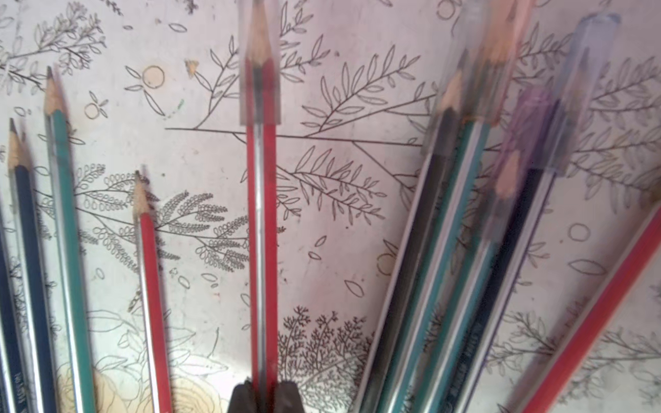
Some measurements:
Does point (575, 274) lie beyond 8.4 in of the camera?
no
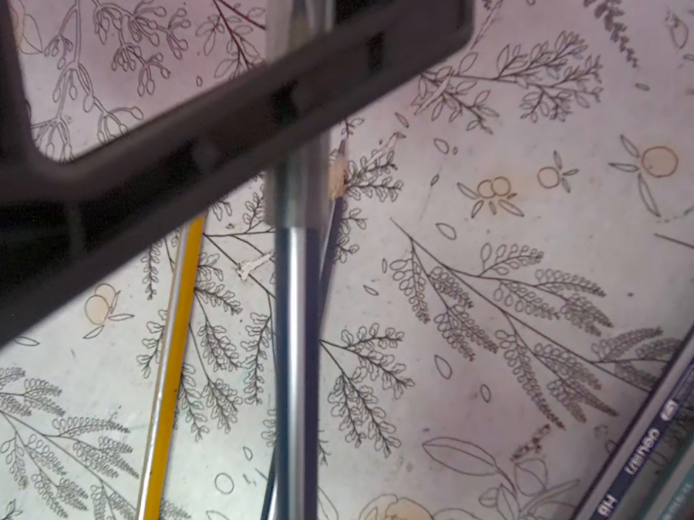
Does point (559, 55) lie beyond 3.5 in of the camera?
yes
